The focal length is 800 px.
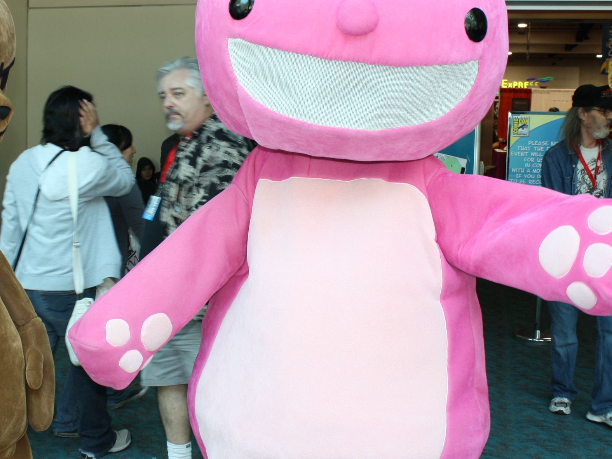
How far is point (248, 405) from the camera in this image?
5.31 ft

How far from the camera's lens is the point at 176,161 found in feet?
9.15

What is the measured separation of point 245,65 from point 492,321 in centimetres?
561

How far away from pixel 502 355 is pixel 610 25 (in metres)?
4.95

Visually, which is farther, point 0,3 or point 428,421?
point 0,3

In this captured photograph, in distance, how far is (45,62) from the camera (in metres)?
9.69

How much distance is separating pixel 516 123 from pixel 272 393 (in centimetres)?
466

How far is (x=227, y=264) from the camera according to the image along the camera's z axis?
176cm

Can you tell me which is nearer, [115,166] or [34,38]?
[115,166]

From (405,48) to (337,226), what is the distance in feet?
1.25

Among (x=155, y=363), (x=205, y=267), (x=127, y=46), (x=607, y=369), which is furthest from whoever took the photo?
(x=127, y=46)

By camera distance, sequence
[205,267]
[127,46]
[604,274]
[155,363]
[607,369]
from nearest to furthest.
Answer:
1. [604,274]
2. [205,267]
3. [155,363]
4. [607,369]
5. [127,46]

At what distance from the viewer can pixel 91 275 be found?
349 centimetres

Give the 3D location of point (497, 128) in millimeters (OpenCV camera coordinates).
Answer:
(1955, -1040, 8509)

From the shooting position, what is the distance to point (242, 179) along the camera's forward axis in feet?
5.89

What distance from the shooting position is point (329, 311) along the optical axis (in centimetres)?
160

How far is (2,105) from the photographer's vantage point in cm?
183

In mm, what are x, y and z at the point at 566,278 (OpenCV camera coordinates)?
(459, 86, 1497)

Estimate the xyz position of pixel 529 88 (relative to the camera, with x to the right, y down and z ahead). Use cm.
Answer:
(329, -211, 1236)

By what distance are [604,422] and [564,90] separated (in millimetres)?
7437

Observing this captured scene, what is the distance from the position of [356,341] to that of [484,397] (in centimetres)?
38

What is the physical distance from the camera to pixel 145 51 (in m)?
9.56
